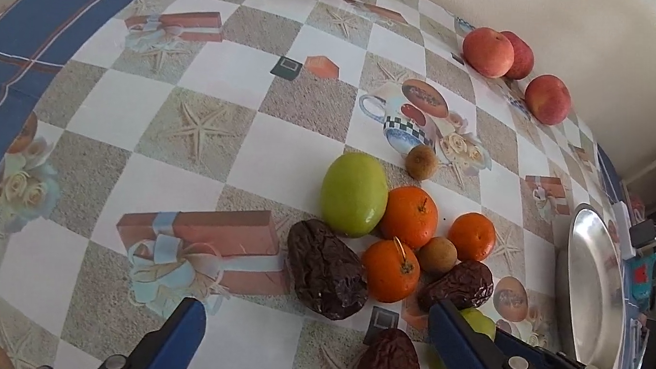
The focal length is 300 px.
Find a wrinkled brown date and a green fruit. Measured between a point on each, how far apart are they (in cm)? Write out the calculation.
Wrinkled brown date: pixel (327, 269), depth ≈ 14.2 cm
Green fruit: pixel (354, 191), depth ≈ 15.7 cm
Difference across the image ≈ 4.2 cm
Depth difference = 15.7 - 14.2 = 1.5 cm
Distance = √(difference across the image² + depth difference²) = √(4.2² + 1.5²) = 4.5 cm
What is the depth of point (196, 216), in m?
0.161
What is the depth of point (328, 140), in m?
0.207
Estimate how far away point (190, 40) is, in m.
0.202
